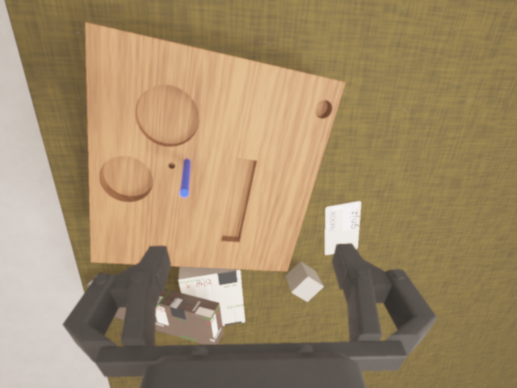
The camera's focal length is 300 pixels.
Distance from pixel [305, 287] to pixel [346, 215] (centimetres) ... 12.1
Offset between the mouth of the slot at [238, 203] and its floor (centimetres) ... 1.1
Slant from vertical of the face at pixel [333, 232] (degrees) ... 90
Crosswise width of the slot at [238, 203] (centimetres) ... 2.1
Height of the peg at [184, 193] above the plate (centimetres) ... 6.8
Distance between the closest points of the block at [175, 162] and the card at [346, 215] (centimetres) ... 6.7
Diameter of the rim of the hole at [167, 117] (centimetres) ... 5.3
